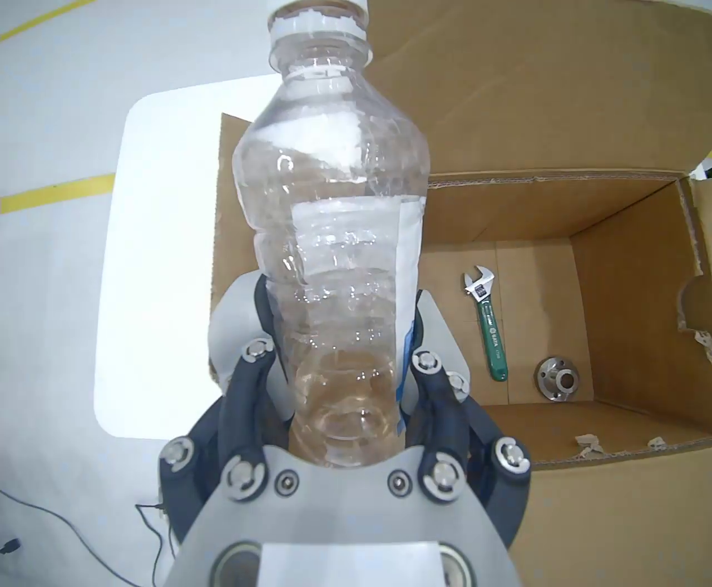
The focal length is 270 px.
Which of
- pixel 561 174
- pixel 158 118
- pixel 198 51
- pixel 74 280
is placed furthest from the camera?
pixel 198 51

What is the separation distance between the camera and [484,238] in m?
0.345

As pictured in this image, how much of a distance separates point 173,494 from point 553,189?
1.051 feet

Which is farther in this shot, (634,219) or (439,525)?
(634,219)

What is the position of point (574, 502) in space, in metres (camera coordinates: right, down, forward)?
(0.159, 0.144, 0.168)

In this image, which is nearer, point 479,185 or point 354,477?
point 354,477

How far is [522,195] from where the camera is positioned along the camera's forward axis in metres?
0.242

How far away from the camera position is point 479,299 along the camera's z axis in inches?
13.50

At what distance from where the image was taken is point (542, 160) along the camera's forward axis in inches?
8.22

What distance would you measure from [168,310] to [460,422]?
44.4cm

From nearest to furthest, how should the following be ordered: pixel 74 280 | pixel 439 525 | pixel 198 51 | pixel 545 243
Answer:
pixel 439 525 → pixel 545 243 → pixel 74 280 → pixel 198 51

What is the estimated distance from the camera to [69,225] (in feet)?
3.648

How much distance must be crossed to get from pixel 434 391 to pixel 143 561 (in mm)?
1451

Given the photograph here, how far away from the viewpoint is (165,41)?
1244 millimetres

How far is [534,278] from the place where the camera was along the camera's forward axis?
355 mm

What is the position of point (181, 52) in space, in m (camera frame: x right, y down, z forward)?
(-0.819, -1.210, 1.222)

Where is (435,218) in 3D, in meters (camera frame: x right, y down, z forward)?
(0.096, -0.083, 0.285)

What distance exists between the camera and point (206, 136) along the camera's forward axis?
1.438 ft

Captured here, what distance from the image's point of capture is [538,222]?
30.1 cm

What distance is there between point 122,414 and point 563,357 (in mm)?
621

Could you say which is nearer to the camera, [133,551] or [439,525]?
[439,525]

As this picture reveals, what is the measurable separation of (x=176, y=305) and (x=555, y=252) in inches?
21.78
